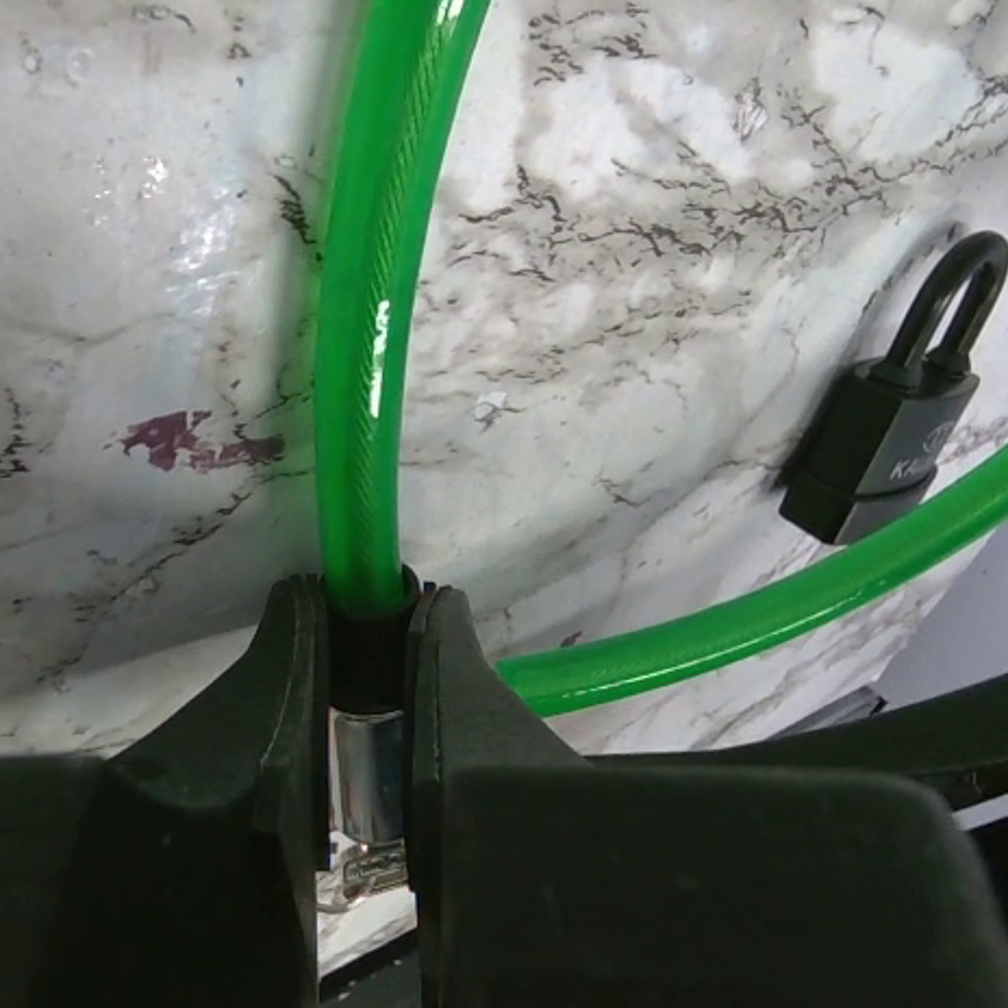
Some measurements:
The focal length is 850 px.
The length of the small black padlock at pixel 863,465 is about 9 cm.
From the viewpoint of this photo, the green hose at pixel 429,7 is 10 cm away.
